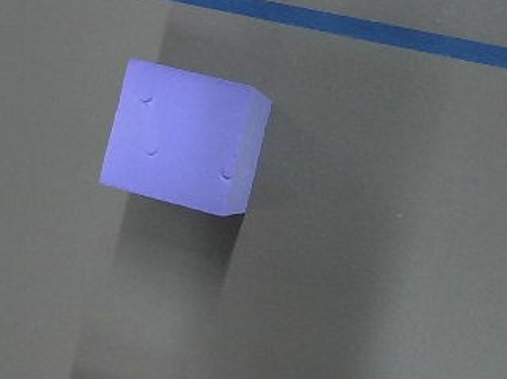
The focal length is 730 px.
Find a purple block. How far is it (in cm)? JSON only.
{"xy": [189, 129], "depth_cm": 33.0}
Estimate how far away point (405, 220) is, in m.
0.368
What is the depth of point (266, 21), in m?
0.386
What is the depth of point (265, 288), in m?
0.383
